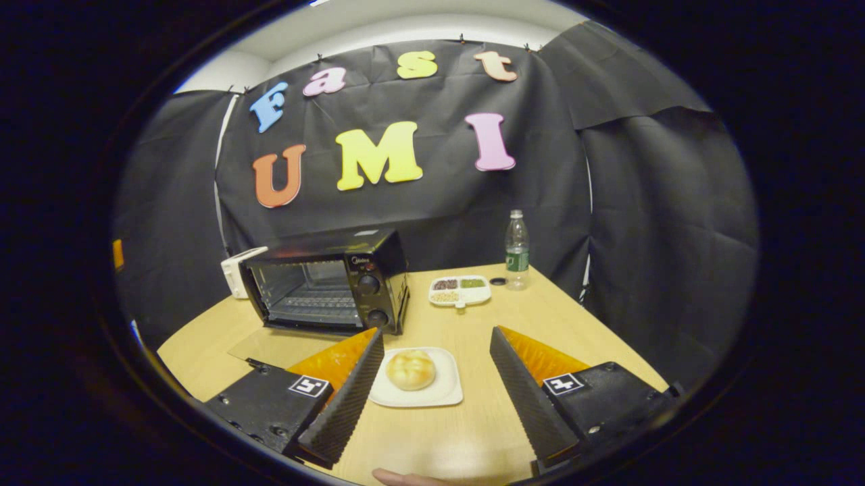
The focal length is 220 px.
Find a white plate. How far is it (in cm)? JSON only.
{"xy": [473, 295], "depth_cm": 52.0}
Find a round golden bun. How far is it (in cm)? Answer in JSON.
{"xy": [409, 368], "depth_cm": 25.2}
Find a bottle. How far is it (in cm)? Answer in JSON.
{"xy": [517, 233], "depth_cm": 50.7}
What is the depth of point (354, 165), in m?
0.78
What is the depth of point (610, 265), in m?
0.69
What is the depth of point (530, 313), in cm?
42.1
